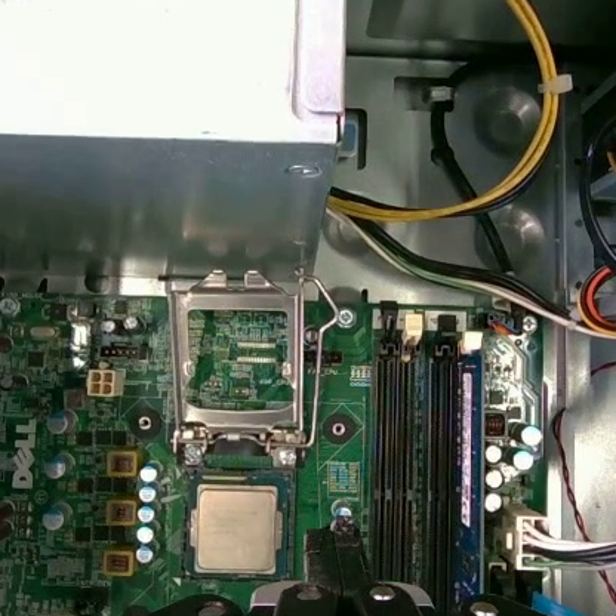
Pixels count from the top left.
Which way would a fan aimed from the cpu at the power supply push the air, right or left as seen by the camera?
left

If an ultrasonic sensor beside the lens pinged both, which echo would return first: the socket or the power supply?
the power supply

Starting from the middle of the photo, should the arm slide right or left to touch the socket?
left

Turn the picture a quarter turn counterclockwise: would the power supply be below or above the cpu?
below

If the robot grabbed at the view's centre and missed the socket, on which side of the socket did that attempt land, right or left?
right

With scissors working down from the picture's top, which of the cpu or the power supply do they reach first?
the power supply

